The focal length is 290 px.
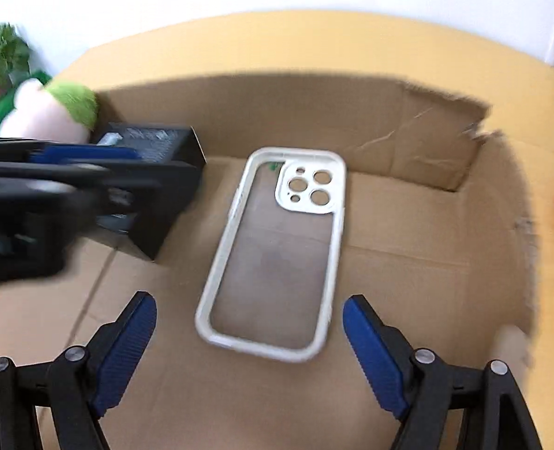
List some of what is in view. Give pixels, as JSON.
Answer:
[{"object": "cardboard box", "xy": [423, 137]}]

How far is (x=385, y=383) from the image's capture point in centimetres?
7.1

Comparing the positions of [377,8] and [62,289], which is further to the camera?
[377,8]

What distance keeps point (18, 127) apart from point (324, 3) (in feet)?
1.853

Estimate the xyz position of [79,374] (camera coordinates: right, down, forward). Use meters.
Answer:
(-0.054, 0.043, 0.058)

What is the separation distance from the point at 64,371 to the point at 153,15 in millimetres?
772

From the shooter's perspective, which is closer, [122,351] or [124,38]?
[122,351]

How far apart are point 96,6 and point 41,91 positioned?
63.2 centimetres

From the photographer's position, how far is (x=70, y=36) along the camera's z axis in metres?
0.581

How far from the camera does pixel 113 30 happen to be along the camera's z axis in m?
0.566

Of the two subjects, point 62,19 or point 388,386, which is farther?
point 62,19

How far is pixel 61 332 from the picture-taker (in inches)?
6.25

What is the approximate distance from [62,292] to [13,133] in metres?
0.148

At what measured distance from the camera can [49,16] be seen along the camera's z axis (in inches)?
19.91

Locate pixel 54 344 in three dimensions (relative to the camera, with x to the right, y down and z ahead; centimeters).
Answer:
(-16.4, 9.3, 15.4)

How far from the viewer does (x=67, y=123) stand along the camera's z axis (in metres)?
0.200

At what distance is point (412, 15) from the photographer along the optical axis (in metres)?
0.410

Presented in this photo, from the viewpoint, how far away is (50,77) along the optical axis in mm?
736
